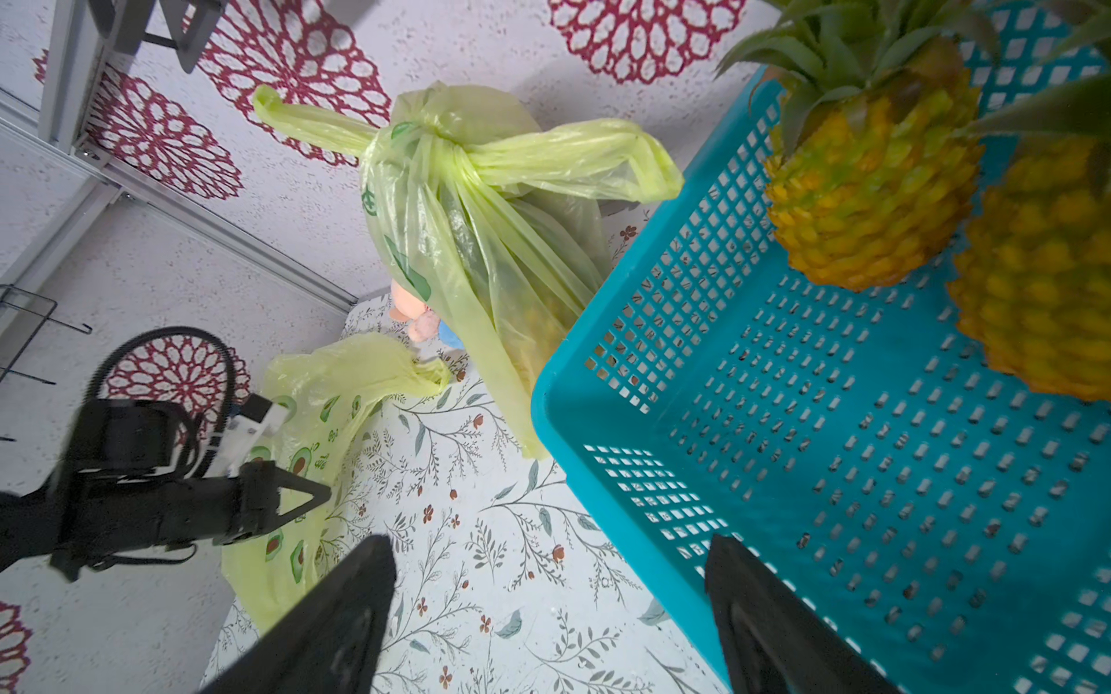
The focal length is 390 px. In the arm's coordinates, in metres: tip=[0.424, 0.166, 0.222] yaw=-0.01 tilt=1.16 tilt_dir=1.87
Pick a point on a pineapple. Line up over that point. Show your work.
Pineapple: at (874, 165)
Spot straight below the gripper: (691, 588)
Gap right in the image ~ 0.123 m
Gap up in the image ~ 0.159 m
Image right, in the arm's axes = (cos(yaw), sin(yaw)) = (cos(-0.01), sin(-0.01)) = (1.000, -0.010)
Image up, in the arm's axes = (-sin(yaw), cos(yaw)) = (0.010, 1.000)
Move = gap right * image right + gap up * image up = 0.123 * (1.000, -0.010) + 0.159 * (0.010, 1.000) = (0.125, 0.158) m
Target = tip + move = (0.424, 0.166) + (0.125, 0.158) = (0.549, 0.324) m
Length of the move = sqrt(0.125**2 + 0.158**2) = 0.201 m
Lined up already (within 0.02 m)? 0.201 >= 0.02, so no
